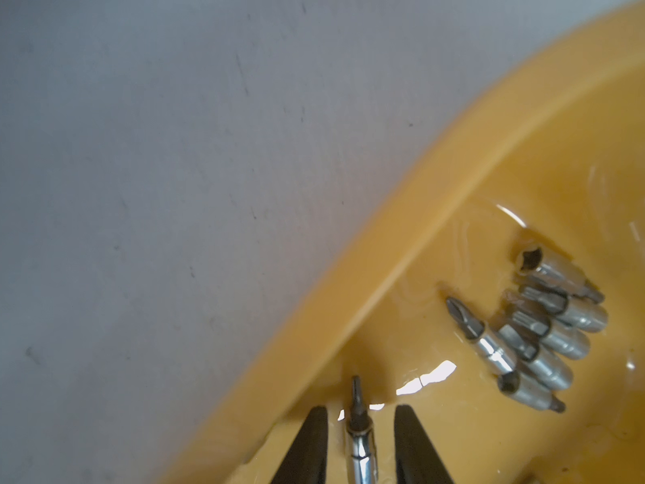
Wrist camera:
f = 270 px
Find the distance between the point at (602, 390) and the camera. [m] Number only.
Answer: 0.111
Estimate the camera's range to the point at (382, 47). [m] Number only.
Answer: 0.091
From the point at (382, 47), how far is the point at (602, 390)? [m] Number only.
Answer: 0.162
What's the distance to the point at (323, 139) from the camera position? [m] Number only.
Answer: 0.093
